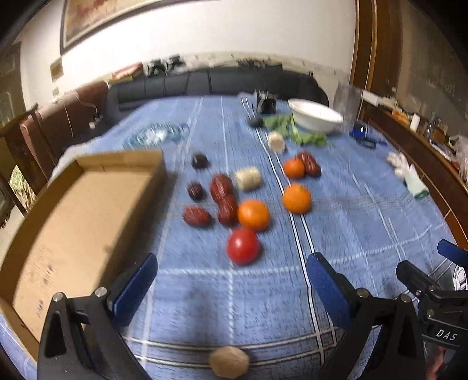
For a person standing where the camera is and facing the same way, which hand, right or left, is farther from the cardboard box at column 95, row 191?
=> right
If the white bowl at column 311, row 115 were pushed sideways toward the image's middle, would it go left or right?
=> left
